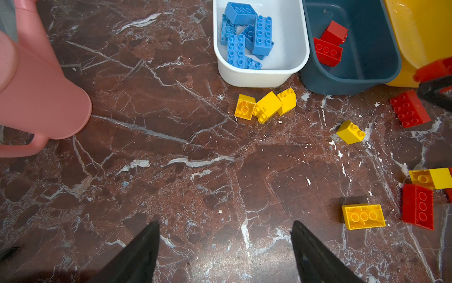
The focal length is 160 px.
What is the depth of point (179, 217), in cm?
25.5
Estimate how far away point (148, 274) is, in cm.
8.2
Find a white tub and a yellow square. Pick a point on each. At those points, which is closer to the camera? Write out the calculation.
White tub: at (286, 60), depth ≈ 32.2 cm
Yellow square: at (288, 97), depth ≈ 28.6 cm
Comparison: 28.6 < 32.2
Closer: yellow square
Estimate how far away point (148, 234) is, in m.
0.082
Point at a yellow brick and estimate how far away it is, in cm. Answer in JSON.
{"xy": [349, 132], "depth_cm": 28.6}
